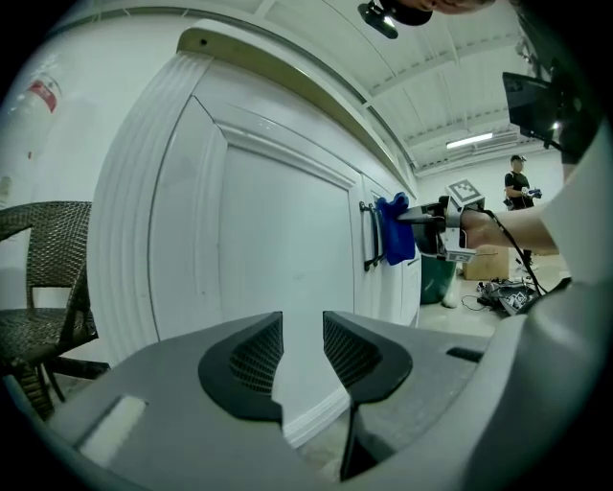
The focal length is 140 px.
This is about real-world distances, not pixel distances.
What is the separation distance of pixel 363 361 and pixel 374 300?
235 mm

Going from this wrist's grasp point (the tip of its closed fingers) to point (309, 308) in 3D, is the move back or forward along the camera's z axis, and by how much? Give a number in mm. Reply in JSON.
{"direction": "forward", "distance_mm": 53}

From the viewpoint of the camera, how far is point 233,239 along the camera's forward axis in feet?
0.38

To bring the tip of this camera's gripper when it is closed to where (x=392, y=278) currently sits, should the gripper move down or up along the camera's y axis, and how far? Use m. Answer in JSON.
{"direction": "down", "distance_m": 0.044}

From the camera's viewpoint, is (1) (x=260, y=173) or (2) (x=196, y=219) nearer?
(2) (x=196, y=219)

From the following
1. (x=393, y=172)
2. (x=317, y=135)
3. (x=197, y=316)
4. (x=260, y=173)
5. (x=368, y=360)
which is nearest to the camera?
(x=368, y=360)

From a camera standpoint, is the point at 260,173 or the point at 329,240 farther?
the point at 329,240

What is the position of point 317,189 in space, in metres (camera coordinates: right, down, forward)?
(0.015, -0.071, 0.187)

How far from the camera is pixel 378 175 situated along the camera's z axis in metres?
0.34

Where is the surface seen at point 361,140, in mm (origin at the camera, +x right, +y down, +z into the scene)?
(131, -239, 288)

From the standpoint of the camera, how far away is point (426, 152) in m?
2.89

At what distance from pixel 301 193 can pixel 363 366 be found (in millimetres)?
170

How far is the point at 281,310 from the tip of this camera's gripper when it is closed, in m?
0.05

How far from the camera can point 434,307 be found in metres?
0.87

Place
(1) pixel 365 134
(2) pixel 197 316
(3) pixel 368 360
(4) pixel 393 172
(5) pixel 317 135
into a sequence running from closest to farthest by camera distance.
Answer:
(3) pixel 368 360
(2) pixel 197 316
(5) pixel 317 135
(1) pixel 365 134
(4) pixel 393 172

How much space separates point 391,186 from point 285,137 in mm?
386

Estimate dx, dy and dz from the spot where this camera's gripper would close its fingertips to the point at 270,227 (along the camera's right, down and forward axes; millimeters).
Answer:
(-43, -67, 29)

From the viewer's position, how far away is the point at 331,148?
211mm

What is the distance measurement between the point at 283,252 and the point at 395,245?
0.26 m

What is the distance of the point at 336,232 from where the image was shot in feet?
0.67

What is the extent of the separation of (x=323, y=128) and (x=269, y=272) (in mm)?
235

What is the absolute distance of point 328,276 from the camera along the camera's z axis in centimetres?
18.7

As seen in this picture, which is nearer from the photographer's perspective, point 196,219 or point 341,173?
point 196,219

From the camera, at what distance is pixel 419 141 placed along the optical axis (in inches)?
99.11

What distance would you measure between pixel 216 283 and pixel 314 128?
0.788 ft

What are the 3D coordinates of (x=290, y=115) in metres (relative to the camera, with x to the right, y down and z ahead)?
(-0.021, -0.173, 0.160)

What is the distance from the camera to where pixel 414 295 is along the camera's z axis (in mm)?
550
